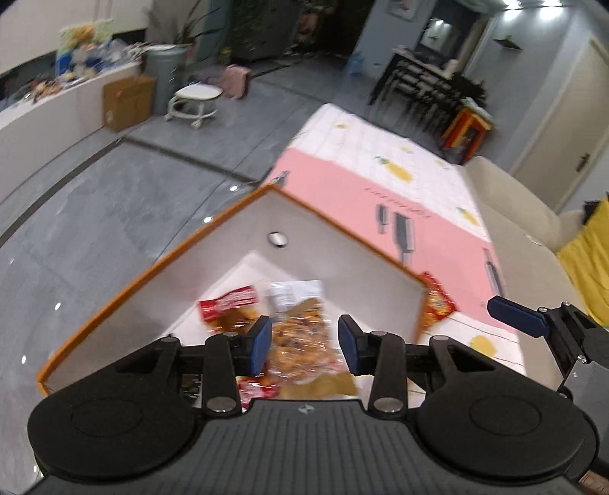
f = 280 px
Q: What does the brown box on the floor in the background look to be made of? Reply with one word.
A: Cardboard
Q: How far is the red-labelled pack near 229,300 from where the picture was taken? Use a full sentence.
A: Judging by eye, the red-labelled pack near 229,300 is 12.1 in from the camera.
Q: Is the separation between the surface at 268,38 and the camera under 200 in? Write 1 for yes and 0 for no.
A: 1
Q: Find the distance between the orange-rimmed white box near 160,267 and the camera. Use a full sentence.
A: The estimated depth of the orange-rimmed white box near 160,267 from the camera is 7.7 in.
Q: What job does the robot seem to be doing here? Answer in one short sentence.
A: It seems to be moving packets into or out of a box.
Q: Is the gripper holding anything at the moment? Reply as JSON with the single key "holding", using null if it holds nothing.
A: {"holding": null}
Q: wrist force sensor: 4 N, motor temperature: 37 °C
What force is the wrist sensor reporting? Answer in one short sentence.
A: The wrist force sensor reads 4 N.
